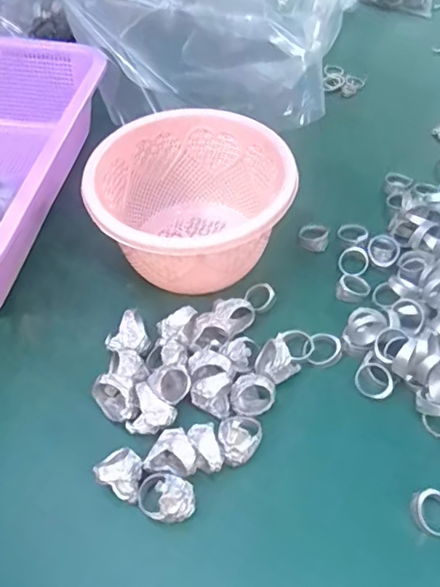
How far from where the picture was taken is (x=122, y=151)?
16.90 inches

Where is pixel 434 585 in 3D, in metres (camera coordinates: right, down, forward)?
(0.117, 0.159, 0.301)

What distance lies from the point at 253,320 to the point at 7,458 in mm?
192

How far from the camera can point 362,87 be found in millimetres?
606

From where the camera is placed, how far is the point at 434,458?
1.131ft

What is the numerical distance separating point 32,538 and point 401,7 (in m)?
0.735

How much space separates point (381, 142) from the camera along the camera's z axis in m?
0.547

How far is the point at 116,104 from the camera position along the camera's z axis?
0.540 m

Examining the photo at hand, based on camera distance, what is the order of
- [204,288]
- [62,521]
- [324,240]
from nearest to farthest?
[62,521], [204,288], [324,240]

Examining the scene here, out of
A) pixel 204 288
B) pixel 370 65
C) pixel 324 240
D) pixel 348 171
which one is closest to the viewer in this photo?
pixel 204 288

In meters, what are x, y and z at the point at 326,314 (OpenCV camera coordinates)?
(0.083, 0.017, 0.428)

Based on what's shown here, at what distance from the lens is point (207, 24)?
62.9 cm

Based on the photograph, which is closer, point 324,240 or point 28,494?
point 28,494

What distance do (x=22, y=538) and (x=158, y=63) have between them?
1.515ft

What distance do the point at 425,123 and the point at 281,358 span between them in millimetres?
335

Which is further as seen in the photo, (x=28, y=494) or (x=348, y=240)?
(x=348, y=240)

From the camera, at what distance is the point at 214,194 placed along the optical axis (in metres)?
0.473

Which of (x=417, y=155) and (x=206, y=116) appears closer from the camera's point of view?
(x=206, y=116)

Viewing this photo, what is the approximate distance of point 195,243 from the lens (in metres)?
0.366

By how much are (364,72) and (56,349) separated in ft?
1.523

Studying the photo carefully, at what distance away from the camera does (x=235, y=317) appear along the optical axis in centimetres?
41.0

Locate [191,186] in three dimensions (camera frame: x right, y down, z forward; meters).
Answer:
(-0.024, -0.092, 0.473)

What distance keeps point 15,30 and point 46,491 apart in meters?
0.516
